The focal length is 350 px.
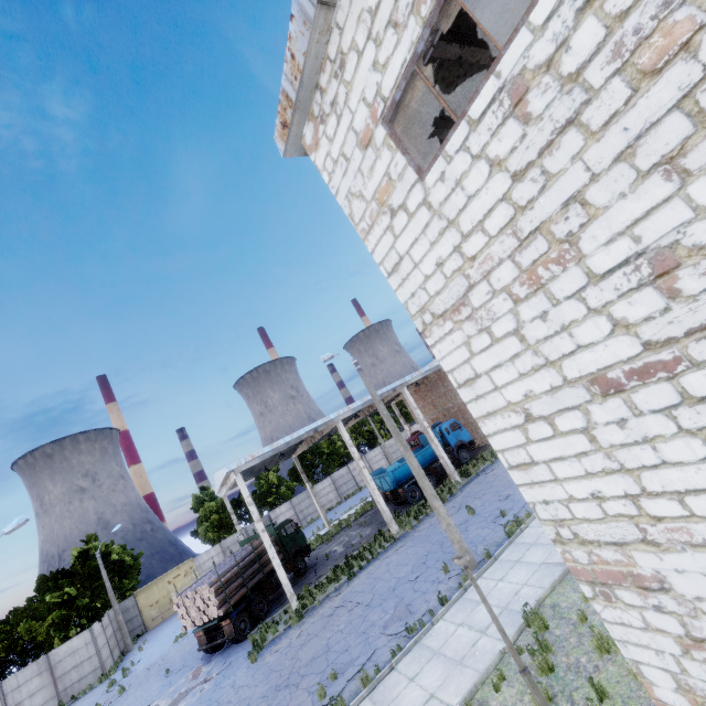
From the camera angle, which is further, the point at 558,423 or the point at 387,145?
the point at 387,145

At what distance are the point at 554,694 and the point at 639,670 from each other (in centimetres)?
389

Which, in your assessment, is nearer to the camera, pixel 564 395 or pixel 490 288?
pixel 564 395

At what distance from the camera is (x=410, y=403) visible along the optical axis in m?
26.2

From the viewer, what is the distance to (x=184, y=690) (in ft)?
54.7

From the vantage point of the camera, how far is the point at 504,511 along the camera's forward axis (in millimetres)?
15711

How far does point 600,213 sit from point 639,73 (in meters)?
0.97

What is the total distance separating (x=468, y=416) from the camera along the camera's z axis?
32.8 m

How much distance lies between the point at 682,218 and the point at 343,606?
1838cm

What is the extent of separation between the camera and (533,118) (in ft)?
10.6

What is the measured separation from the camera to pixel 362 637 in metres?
12.6

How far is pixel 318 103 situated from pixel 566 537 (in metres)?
7.12

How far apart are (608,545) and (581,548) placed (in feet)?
1.24

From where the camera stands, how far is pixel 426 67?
6.30 m

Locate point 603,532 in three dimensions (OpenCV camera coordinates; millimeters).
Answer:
(2863, 2045, 4027)

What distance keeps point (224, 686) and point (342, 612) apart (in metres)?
5.63

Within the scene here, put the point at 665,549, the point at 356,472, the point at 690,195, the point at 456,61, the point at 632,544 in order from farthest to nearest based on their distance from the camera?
the point at 356,472 → the point at 456,61 → the point at 632,544 → the point at 665,549 → the point at 690,195

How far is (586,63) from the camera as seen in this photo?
2.81 m

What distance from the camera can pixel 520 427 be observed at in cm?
448

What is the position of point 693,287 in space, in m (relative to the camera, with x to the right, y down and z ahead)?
(2.64, -0.51, 2.74)

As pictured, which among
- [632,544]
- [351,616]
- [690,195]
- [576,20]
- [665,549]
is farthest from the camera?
[351,616]

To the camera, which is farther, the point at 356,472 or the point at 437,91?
the point at 356,472

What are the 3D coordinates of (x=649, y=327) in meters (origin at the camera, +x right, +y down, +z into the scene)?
(2.56, -0.22, 3.05)
